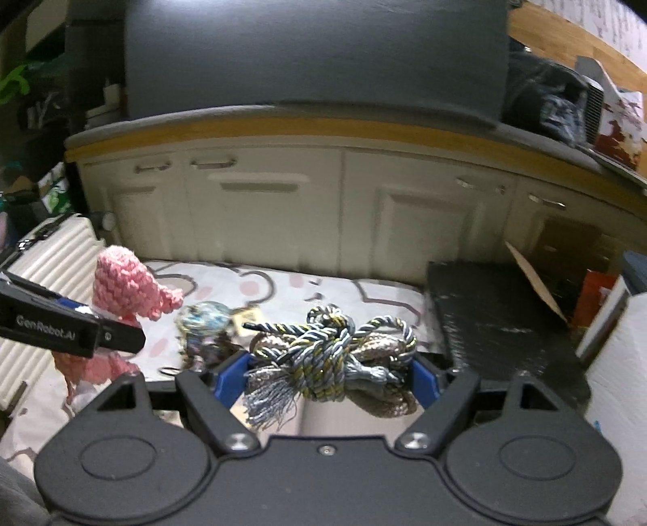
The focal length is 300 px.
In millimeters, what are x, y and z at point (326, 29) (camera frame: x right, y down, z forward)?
(-2, -393, 361)

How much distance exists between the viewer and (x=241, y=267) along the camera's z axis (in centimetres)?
68.8

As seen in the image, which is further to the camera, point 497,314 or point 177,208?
point 177,208

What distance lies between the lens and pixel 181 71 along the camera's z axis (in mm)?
425

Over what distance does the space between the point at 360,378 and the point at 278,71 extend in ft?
1.619

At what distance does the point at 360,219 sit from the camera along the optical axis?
1.953 feet

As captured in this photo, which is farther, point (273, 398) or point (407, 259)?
point (407, 259)

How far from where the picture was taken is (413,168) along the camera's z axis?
0.515 metres

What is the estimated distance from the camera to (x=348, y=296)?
2.016 feet

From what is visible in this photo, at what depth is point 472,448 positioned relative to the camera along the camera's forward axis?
0.048 m

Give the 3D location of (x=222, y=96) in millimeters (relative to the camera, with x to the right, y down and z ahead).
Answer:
(-192, -321, 448)

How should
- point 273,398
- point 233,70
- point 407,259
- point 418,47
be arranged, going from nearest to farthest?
point 273,398
point 418,47
point 233,70
point 407,259

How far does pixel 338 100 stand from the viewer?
1.405 ft

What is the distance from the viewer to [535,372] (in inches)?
13.75

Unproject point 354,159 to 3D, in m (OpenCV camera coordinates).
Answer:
(0.049, -0.212, 0.523)

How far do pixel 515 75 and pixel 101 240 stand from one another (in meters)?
1.077

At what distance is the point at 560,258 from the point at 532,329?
0.903 ft

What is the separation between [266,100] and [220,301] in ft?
1.313

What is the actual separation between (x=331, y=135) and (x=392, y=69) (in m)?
0.159

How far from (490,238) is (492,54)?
14.76 inches

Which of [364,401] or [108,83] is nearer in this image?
[364,401]

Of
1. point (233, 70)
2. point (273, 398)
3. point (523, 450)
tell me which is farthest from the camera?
point (233, 70)

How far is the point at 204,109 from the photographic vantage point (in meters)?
0.463
